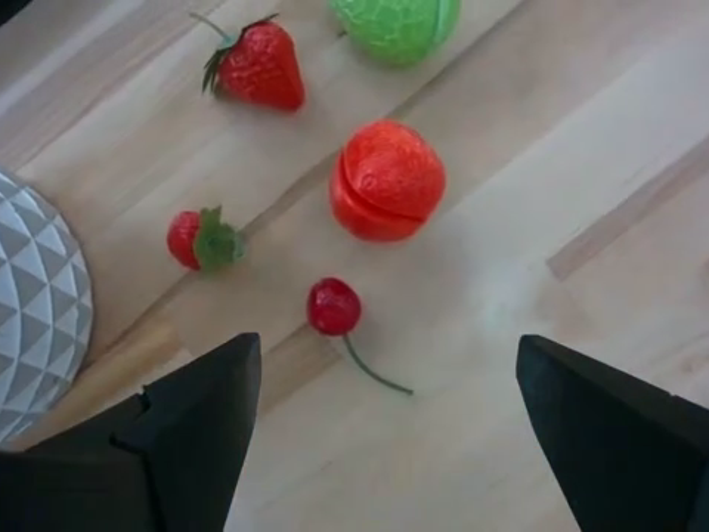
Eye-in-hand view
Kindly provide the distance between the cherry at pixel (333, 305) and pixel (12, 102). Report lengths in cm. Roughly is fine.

The distance is about 17 cm.

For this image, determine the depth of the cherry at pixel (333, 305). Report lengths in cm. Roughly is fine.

I'd say 19 cm.

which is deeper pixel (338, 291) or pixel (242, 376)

The farther one is pixel (338, 291).

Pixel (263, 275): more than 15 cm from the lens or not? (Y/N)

Y.

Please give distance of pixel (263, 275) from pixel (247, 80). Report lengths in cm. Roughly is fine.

Roughly 8 cm in a straight line.

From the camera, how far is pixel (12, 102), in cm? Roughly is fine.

Depth: 21 cm.

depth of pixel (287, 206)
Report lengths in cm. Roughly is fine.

21 cm or so.

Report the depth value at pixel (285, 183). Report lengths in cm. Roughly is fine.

Somewhere near 21 cm.

